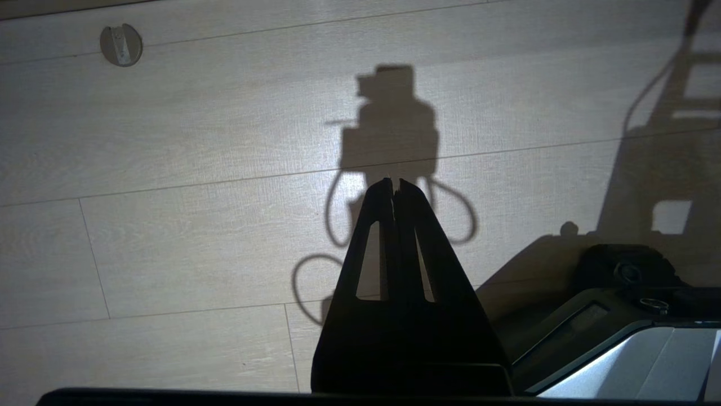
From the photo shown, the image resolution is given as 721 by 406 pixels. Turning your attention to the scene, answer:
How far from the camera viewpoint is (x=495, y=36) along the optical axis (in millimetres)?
489

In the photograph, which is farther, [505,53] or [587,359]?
[505,53]

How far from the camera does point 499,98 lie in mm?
504

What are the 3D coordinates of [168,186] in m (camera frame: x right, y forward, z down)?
(-0.287, 0.542, -0.031)

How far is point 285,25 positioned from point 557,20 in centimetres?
36.1

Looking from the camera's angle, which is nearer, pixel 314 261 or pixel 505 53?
pixel 505 53

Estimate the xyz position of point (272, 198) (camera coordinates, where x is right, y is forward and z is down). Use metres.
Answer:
(-0.131, 0.540, -0.013)

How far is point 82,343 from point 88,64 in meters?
0.447

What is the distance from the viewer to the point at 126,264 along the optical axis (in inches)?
22.59

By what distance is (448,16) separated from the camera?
19.10 inches

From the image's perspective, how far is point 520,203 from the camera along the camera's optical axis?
0.531 metres

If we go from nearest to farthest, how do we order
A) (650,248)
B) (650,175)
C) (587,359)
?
(587,359), (650,248), (650,175)

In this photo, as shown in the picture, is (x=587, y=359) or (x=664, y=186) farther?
(x=664, y=186)

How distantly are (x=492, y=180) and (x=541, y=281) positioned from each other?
0.172 metres

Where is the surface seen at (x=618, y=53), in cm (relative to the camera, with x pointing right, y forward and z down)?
(34.2, 48.9, -20.6)

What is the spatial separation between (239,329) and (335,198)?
26.6cm

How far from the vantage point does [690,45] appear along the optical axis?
48.5 cm

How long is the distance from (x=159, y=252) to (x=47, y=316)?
0.780 ft

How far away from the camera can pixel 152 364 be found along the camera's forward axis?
61.2cm

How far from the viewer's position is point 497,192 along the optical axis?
0.528 m

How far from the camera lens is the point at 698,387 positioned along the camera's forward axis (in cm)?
31.3

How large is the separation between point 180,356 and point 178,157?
32.8 cm

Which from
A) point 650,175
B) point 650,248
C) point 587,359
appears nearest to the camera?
point 587,359
